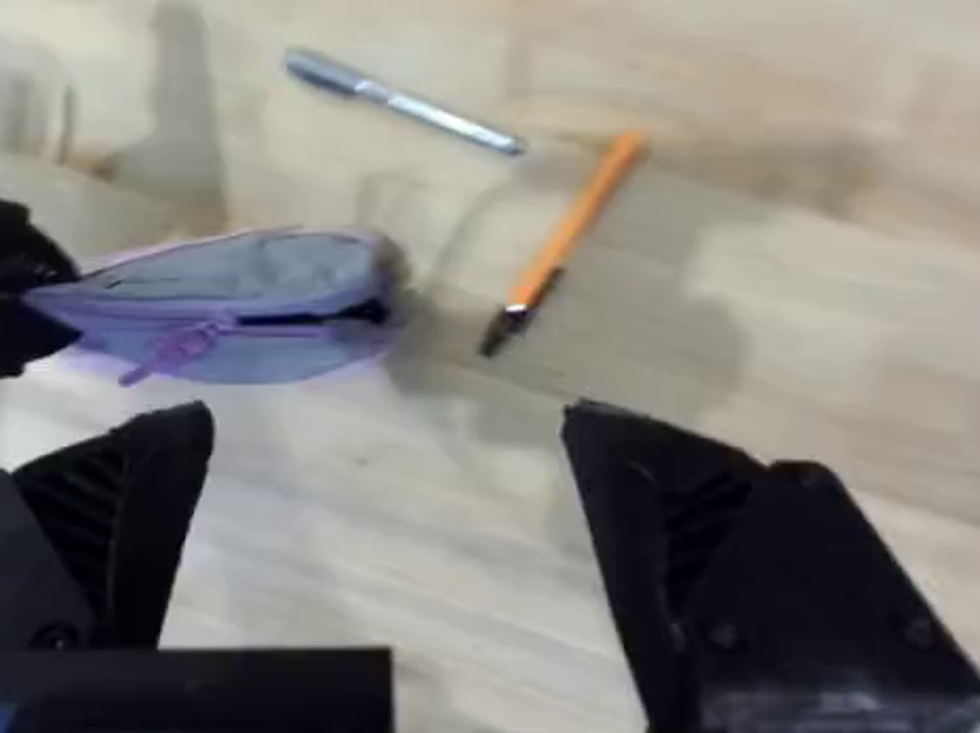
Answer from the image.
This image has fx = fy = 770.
Which sits closer to the camera, the bag or the orange pen seen at (x=542, y=274), in this frame? the bag
How much is the width of the bag? approx. 7.9 cm
What length does the bag have? approx. 18.1 cm
Depth of the silver pen seen at (x=312, y=66) from the viewer? approx. 42.8 cm
